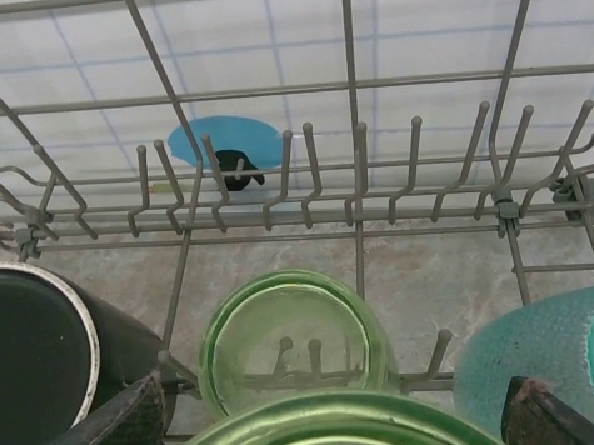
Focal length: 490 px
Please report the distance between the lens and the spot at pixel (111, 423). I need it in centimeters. 7.5 cm
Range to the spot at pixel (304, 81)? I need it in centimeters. 31.3 cm
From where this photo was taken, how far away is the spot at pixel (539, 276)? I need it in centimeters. 29.3 cm
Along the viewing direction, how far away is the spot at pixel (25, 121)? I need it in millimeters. 355 mm
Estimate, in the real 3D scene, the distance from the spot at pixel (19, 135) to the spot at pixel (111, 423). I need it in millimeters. 348 mm
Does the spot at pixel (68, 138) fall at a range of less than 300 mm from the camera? No
